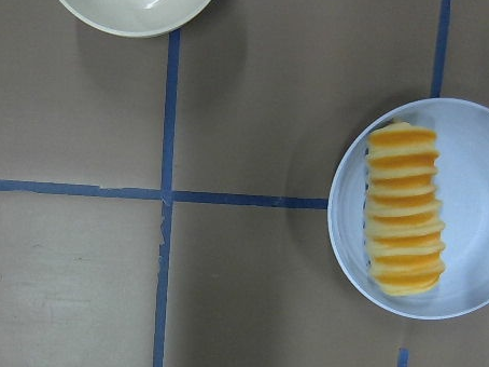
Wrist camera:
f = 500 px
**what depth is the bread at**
As far as I can tell, the bread is 0.434 m from the camera.

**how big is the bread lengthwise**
The estimate for the length of the bread is 0.153 m.

